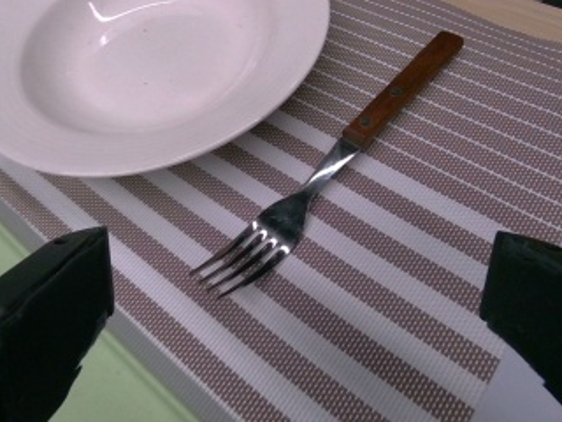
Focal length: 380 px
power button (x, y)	power button not found
white plate pixel	(141, 74)
viewer distance to the fork at (325, 180)	7.8 inches
striped placemat pixel	(448, 264)
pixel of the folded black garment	folded black garment not visible
